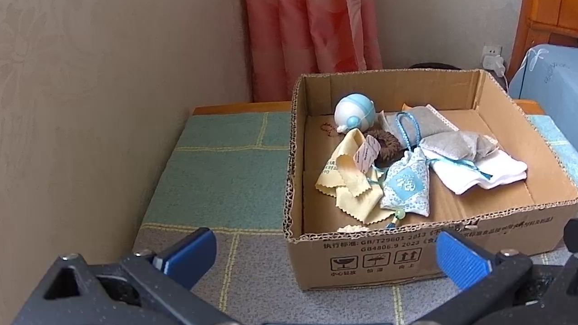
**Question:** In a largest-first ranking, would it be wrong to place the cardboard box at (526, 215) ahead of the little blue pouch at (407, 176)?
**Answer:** No

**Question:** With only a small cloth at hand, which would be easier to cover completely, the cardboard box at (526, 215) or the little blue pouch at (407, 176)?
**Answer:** The little blue pouch

